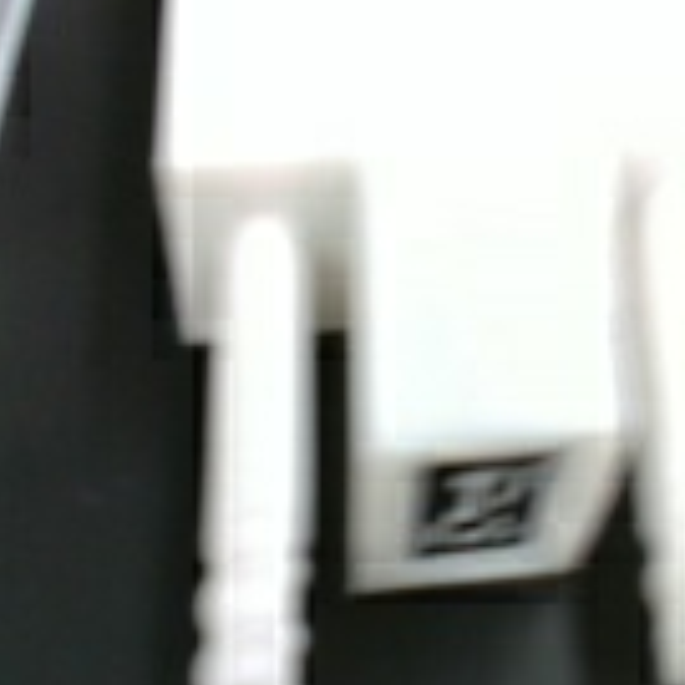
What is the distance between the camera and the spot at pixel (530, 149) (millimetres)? 127 millimetres
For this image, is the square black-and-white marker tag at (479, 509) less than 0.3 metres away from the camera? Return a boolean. true
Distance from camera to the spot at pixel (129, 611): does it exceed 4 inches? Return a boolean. true
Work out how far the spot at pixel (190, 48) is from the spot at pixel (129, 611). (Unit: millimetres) 54 millimetres
